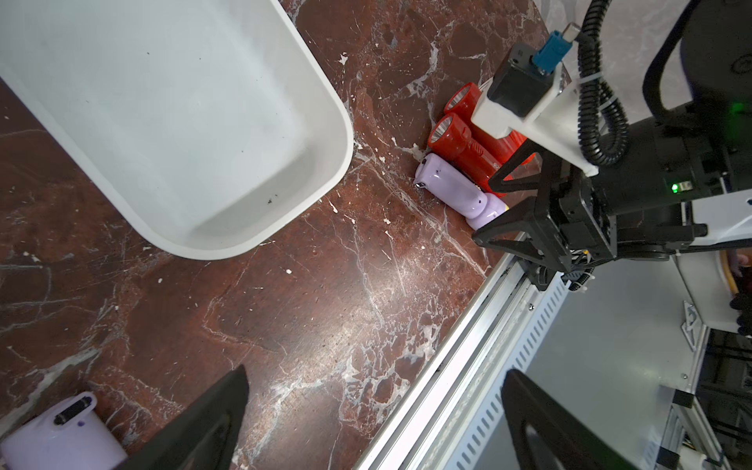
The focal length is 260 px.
> Tell me the distance from the viewpoint to the white tub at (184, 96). In cm, please. Roughly is fine.
22
> the move, not forward, that aims the claw at the red flashlight at (502, 147)? In cm, please. Roughly is fine.
right: 17 / up: 3
> Calculate the end-effector-frame translation, excluding approach, that aligns the gripper with the white tub. In cm, please. Roughly is fine.
left: 16 / up: 8
> What's the forward offset of the red flashlight at (502, 147) from the fingertips along the tool axis? In cm, please. Roughly is fine.
29
